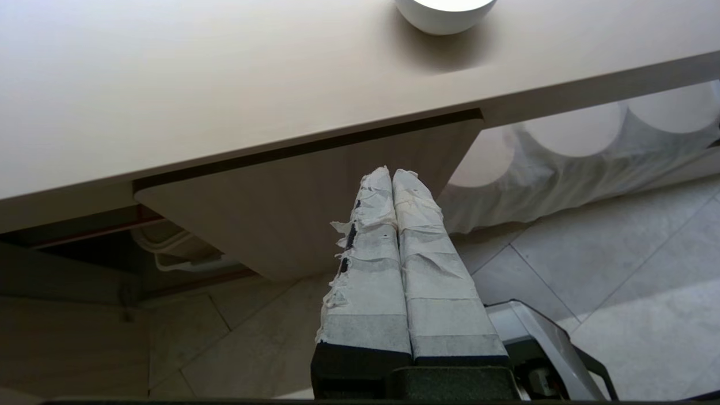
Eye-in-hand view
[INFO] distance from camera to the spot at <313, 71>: 399 mm
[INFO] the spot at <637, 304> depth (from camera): 1229 mm
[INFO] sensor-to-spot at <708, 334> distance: 1203 mm
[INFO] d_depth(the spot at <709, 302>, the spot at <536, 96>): 811 mm
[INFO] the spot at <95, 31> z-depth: 414 mm
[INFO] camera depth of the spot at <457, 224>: 983 mm
